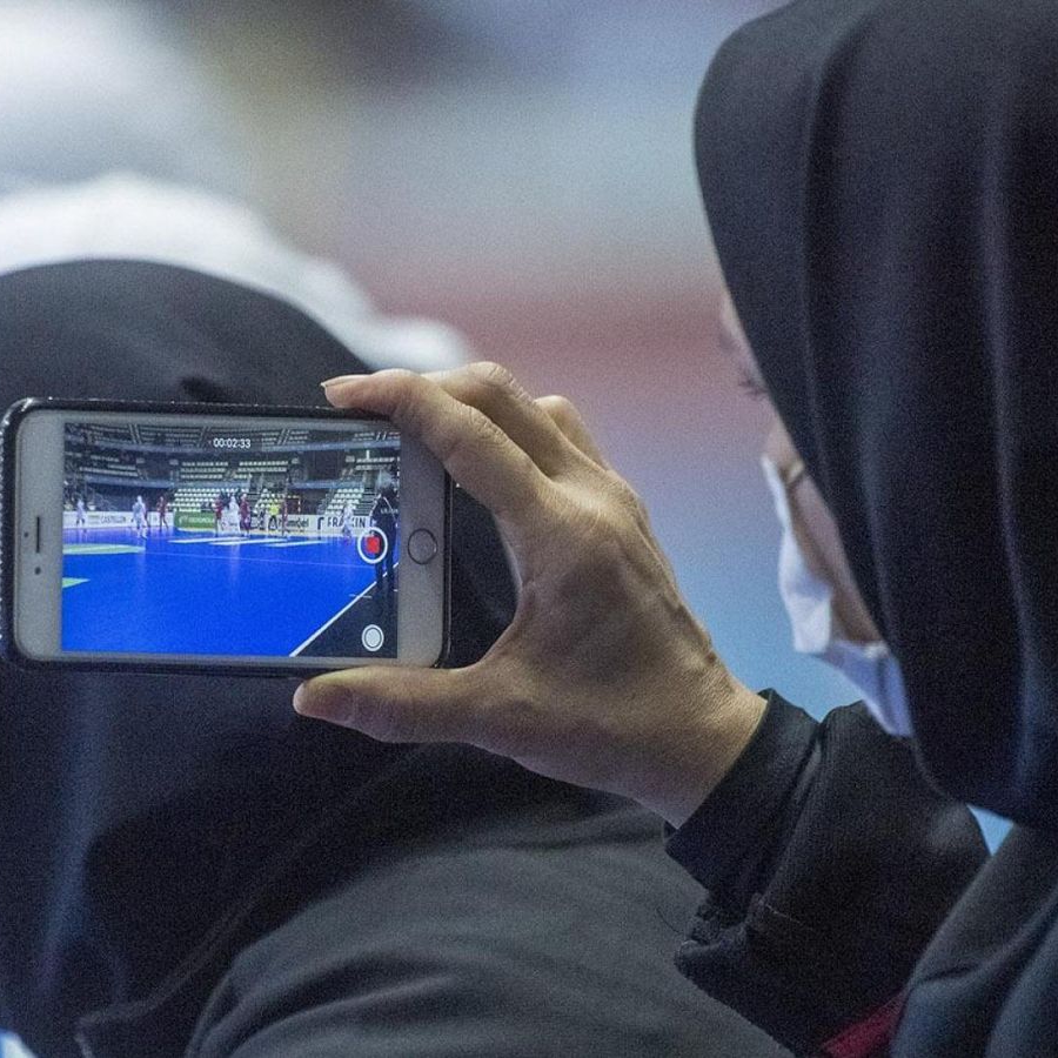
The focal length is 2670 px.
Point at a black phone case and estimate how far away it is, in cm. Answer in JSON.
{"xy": [89, 406], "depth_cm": 83.6}
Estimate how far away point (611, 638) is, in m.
0.791
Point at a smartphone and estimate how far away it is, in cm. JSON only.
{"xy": [218, 538], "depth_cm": 84.7}
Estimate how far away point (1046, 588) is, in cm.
71.8
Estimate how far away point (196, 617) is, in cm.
83.9
